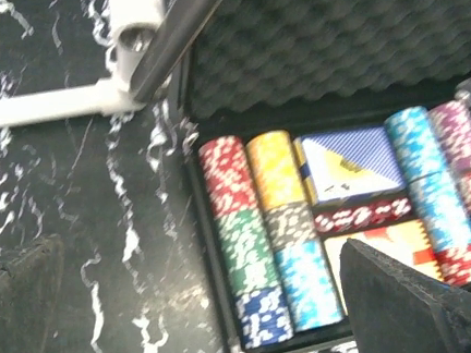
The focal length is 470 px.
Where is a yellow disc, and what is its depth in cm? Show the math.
Location: (274, 166)
Endpoints: (265, 133), (283, 203)
Apparent size = √((283 - 265)² + (203 - 133)²) = 72 px
True size ≈ 6.6 cm
Distance from the camera = focal length · true size / apparent size = 470 · 6.6 / 72 = 43.1 cm
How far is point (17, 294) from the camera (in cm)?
11.8
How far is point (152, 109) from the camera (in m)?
0.469
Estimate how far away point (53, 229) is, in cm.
42.0
